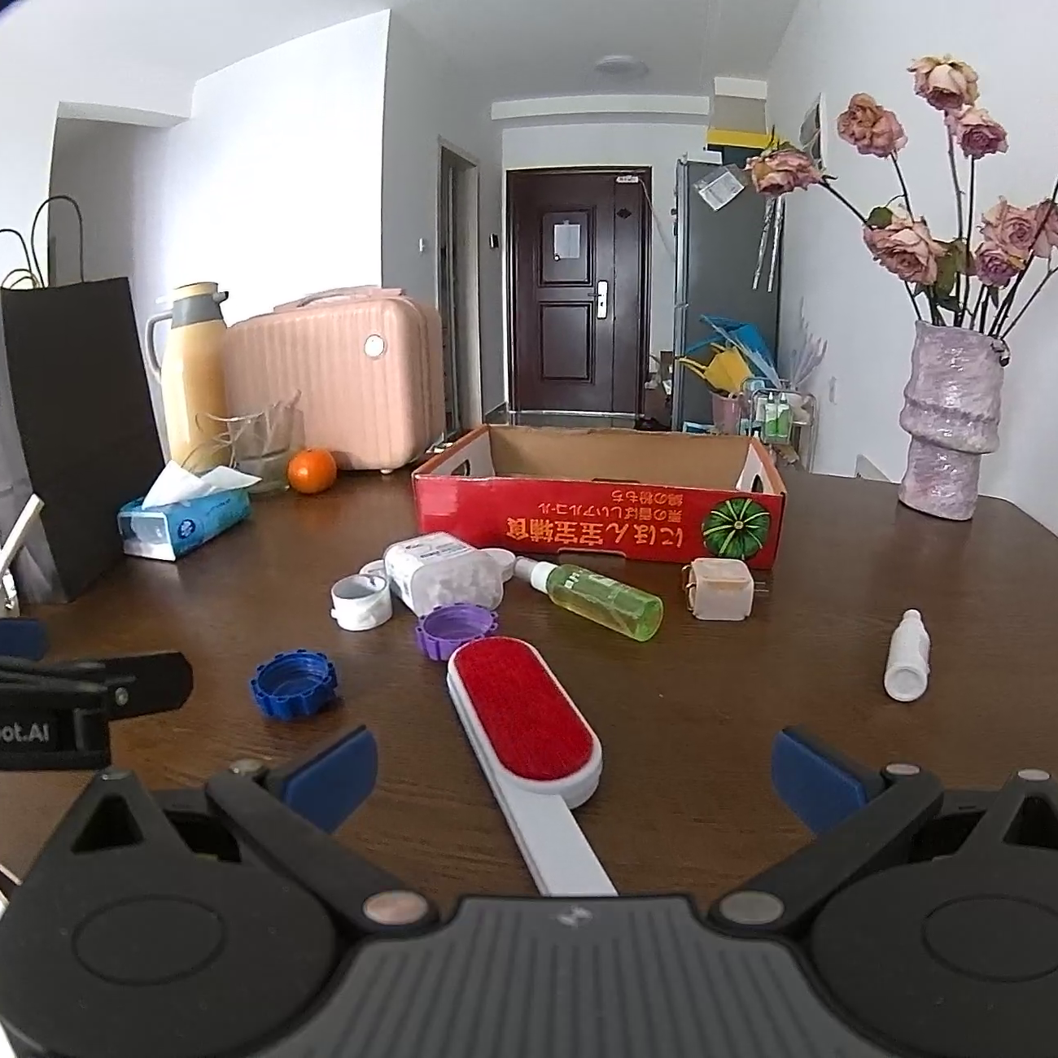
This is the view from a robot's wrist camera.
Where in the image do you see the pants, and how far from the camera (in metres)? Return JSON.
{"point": null, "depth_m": null}

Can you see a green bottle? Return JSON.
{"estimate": true}

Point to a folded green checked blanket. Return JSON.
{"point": null}

